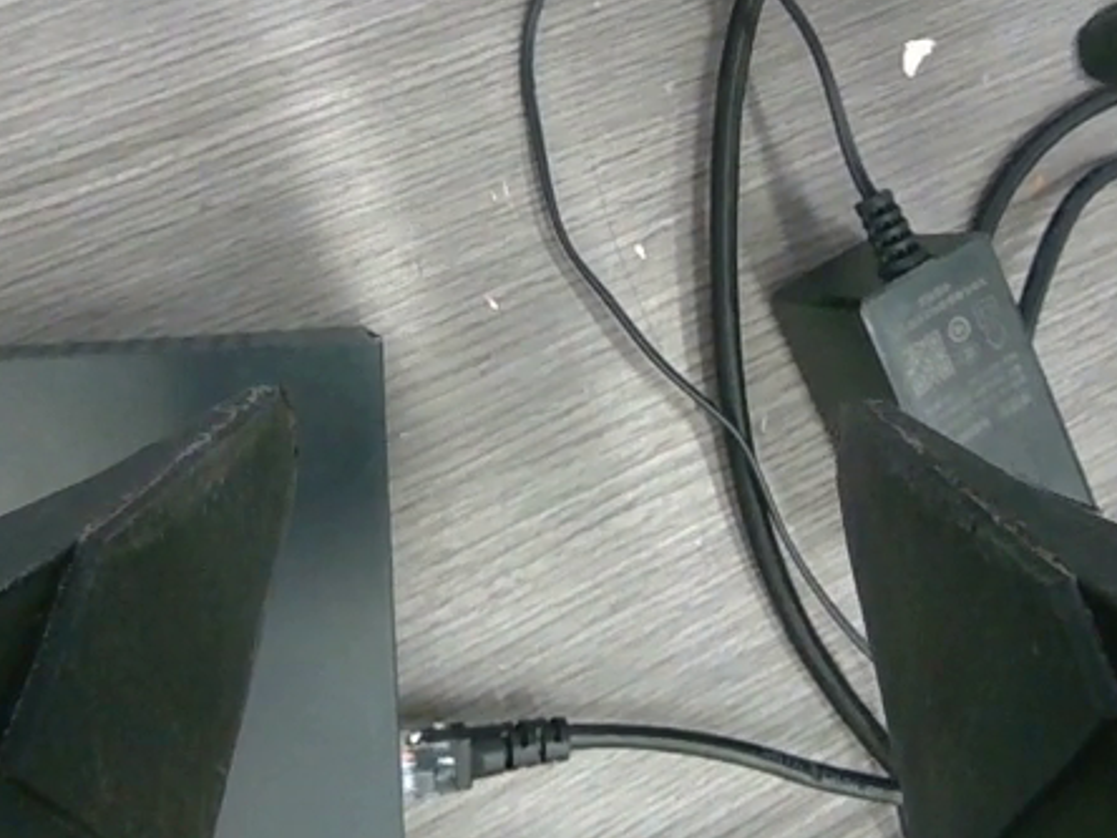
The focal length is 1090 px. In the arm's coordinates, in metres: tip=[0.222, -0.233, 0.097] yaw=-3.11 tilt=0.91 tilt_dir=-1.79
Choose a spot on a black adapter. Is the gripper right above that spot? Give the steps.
Black adapter: at (916, 343)
Where the gripper would land: (448, 374)
Error right in the picture ≈ 0.083 m
Error up in the picture ≈ 0.008 m
Picture right, in the arm's axes = (cos(yaw), sin(yaw)) = (cos(-3.11), sin(-3.11)) = (-1.000, -0.032)
Picture up, in the arm's axes = (-sin(yaw), cos(yaw)) = (0.032, -1.000)
Move = error right * picture right + error up * picture up = 0.083 * (-1.000, -0.032) + 0.008 * (0.032, -1.000) = (-0.083, -0.011) m
Goal = tip + move = (0.222, -0.233) + (-0.083, -0.011) = (0.139, -0.244) m
Length of the move = sqrt((-0.083)^2 + (-0.011)^2) = 0.084 m
Lined up (within 0.02 m)? 0.084 >= 0.02, so no
